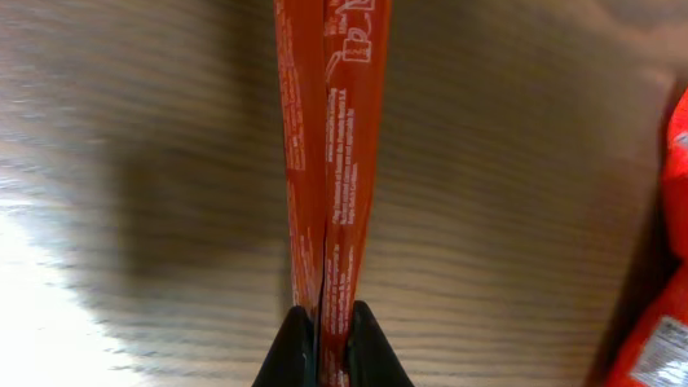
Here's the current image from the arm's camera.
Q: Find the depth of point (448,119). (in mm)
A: About 139 mm from the camera.
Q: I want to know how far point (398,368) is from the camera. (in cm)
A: I'd estimate 7 cm.
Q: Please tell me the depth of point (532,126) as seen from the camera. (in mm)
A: That's 156 mm.
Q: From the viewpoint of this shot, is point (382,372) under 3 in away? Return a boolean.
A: true
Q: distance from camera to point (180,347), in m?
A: 0.11 m, roughly.
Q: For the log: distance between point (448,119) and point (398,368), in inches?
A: Somewhere around 4 in.
